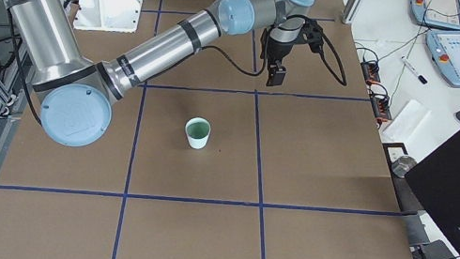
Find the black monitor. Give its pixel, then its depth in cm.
(452, 181), 82.6 cm
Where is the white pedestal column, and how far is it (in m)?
(105, 1), 1.369 m
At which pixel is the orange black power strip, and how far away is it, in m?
(377, 96), 1.306 m
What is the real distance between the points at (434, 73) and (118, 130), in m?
1.277
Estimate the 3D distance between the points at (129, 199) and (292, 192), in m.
0.482
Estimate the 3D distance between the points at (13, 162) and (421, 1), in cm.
184.4
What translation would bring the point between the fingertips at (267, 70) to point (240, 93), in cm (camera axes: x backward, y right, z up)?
-27.4, -3.3, -5.8
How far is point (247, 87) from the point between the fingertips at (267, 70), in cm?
29.7
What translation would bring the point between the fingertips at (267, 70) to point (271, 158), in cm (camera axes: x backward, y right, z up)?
-13.2, 4.4, -26.4
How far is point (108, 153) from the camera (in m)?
1.100
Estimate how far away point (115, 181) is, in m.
1.048
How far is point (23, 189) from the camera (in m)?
1.033
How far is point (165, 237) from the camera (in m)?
0.954
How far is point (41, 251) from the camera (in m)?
0.935
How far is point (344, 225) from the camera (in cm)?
97.3
